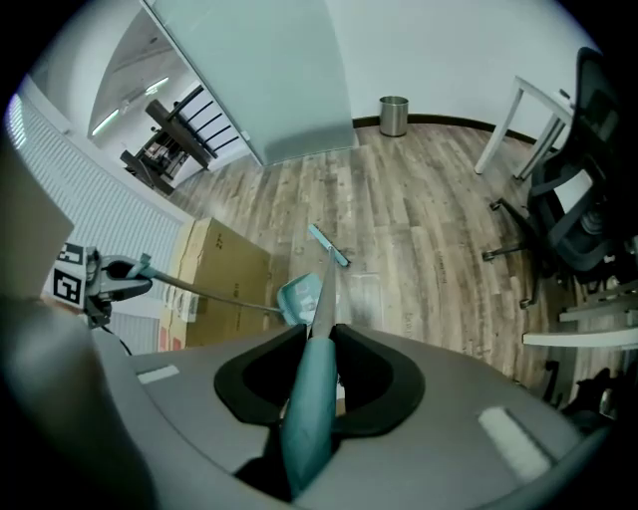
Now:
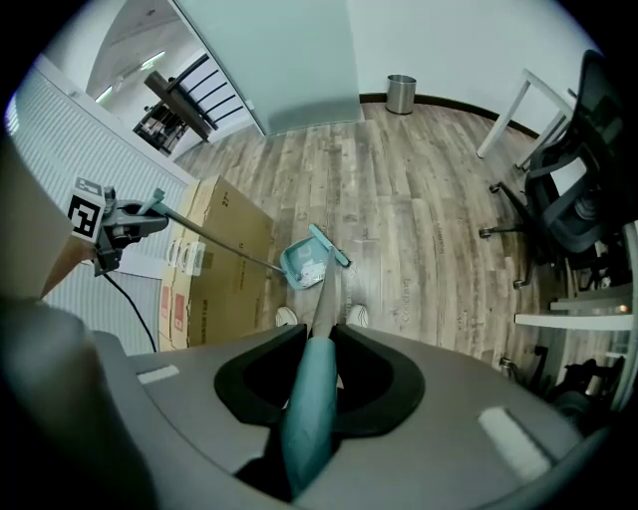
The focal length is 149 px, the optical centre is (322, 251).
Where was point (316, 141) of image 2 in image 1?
[312, 171]
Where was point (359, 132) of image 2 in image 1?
[354, 160]
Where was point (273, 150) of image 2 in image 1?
[270, 181]
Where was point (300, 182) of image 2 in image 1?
[297, 215]
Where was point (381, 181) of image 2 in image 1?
[378, 211]
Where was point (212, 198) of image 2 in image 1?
[206, 242]
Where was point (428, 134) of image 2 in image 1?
[423, 156]
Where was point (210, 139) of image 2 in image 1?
[210, 168]
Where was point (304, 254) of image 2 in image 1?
[302, 291]
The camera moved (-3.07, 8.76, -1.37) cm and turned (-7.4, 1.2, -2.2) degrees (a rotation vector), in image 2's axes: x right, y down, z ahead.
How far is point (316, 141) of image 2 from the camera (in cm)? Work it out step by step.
Same point in image 1: (312, 171)
Lens distortion: too large to triangulate
Estimated depth ≈ 101.0 cm
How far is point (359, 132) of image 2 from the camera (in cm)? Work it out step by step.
Same point in image 1: (354, 160)
Lens distortion: too large to triangulate
Estimated depth ≈ 94.7 cm
